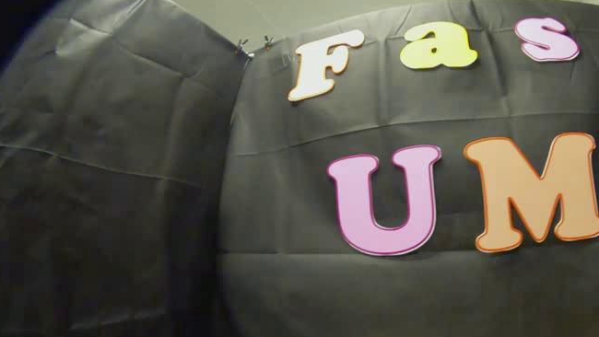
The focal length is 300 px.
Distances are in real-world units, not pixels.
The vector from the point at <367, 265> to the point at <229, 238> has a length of 19 in.
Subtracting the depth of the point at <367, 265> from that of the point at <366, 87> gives 8 in.
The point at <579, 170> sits 18 in from the camera.
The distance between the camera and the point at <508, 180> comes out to 21 in.
